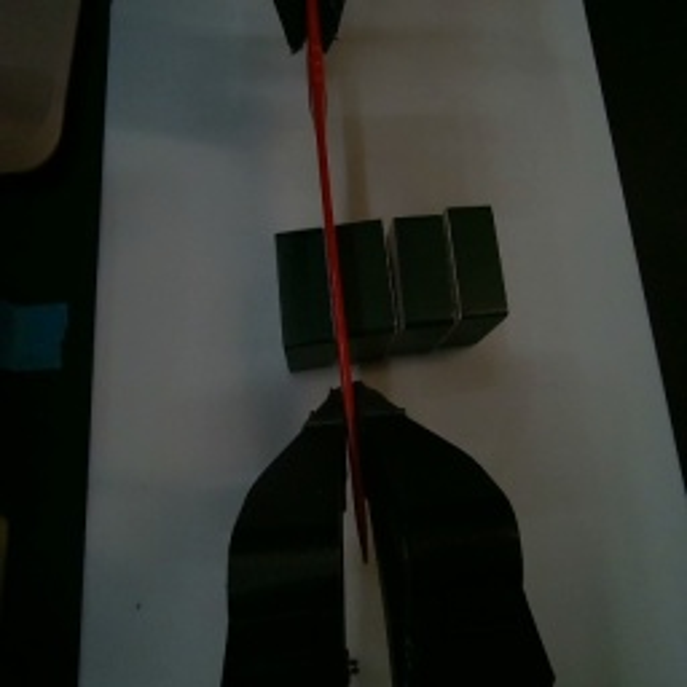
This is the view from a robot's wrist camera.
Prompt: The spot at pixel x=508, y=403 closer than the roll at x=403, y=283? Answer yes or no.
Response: no

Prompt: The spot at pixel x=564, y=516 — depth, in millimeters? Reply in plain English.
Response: The z-distance from the camera to the spot at pixel x=564, y=516 is 168 mm.

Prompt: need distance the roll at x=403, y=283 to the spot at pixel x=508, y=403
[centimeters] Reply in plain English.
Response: The real-world distance between the roll at x=403, y=283 and the spot at pixel x=508, y=403 is approximately 6.7 cm.

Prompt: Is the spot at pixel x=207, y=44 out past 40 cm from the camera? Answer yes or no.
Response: no

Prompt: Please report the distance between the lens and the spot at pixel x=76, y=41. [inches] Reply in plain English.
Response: The spot at pixel x=76, y=41 is at a depth of 8.4 in.

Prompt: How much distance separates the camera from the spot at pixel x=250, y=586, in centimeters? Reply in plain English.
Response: From the lens, the spot at pixel x=250, y=586 is about 7.0 cm away.

